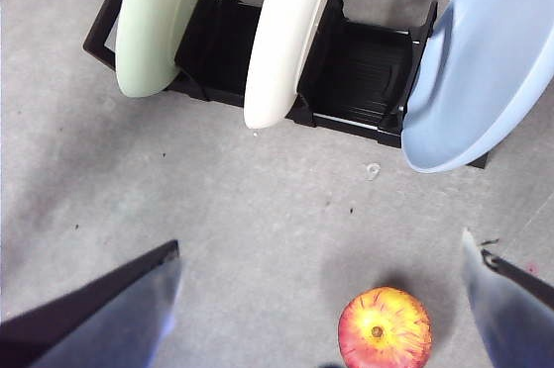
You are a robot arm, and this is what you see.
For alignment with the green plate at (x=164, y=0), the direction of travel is left.
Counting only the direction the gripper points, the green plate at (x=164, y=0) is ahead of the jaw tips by 25.9 cm.
